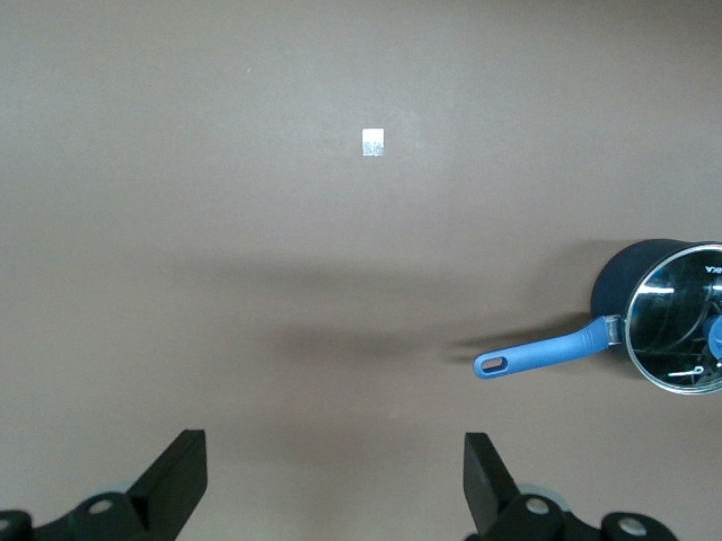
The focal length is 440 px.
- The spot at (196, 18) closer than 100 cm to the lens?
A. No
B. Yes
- B. Yes
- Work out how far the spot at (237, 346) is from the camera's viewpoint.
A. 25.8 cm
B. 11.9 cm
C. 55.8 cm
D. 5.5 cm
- C. 55.8 cm
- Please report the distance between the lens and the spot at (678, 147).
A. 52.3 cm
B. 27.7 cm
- A. 52.3 cm
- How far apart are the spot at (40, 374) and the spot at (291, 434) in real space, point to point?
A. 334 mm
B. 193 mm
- A. 334 mm
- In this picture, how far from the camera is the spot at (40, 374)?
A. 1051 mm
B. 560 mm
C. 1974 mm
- B. 560 mm
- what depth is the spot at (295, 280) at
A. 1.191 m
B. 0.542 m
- B. 0.542 m
